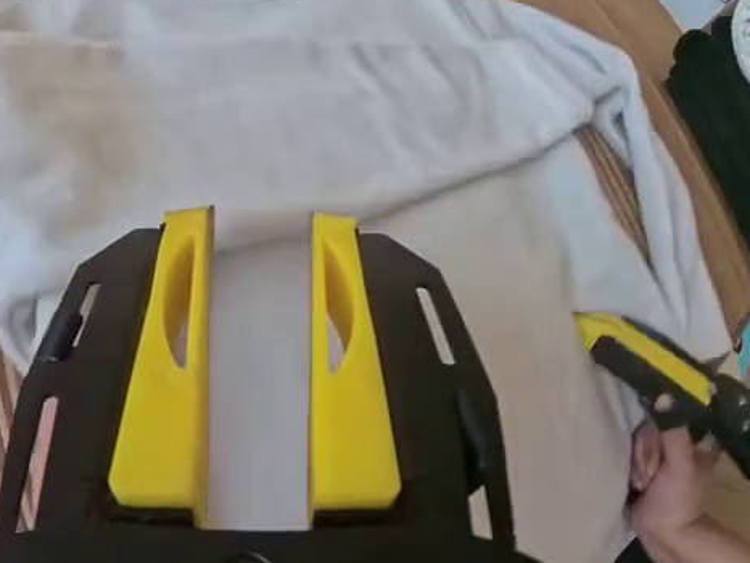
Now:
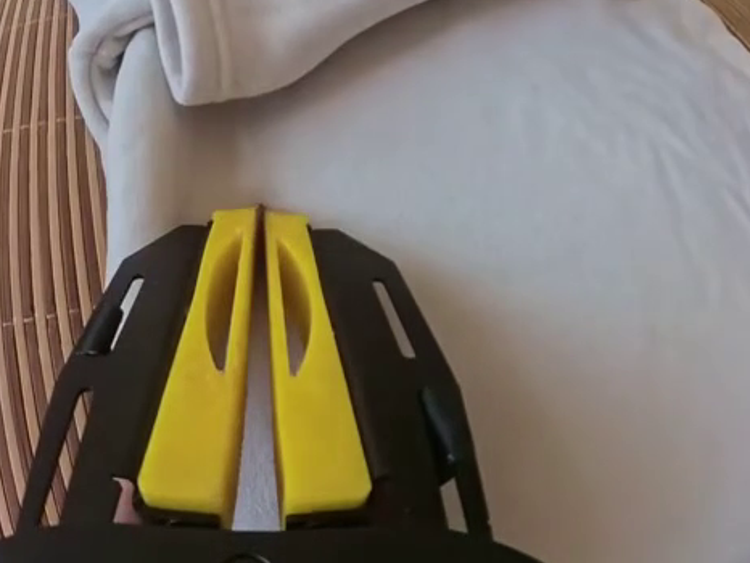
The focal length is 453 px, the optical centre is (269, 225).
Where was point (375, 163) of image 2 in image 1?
[268, 441]
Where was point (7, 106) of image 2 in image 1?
out of view
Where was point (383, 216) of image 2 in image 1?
[270, 488]
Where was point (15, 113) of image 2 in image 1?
out of view
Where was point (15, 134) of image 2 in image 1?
out of view
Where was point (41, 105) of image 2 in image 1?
out of view
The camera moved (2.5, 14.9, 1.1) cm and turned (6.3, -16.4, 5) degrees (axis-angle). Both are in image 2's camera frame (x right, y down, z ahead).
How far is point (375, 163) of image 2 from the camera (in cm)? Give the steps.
In image 1: (268, 441)
Lens distortion: too large to triangulate
Estimated depth: about 17.4 cm
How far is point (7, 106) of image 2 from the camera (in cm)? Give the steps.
In image 1: out of view, so can't triangulate
Estimated depth: about 19.8 cm
